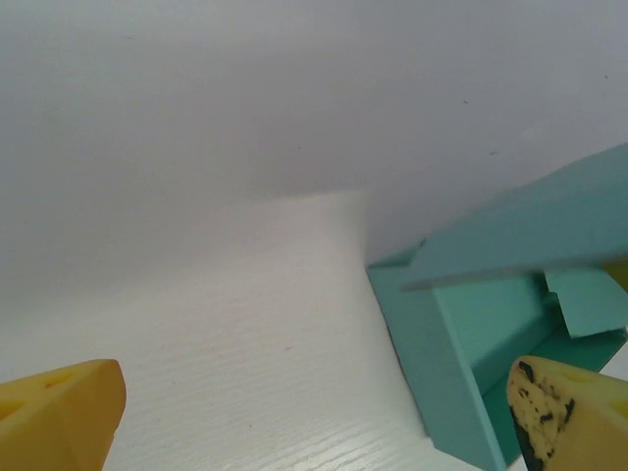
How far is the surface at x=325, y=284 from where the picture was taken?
18.4 centimeters
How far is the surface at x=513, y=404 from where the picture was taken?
9.0 centimeters
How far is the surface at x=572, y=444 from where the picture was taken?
7.1 centimeters
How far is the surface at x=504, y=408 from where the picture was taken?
20.1 centimeters
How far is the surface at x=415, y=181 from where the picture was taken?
22.0 centimeters
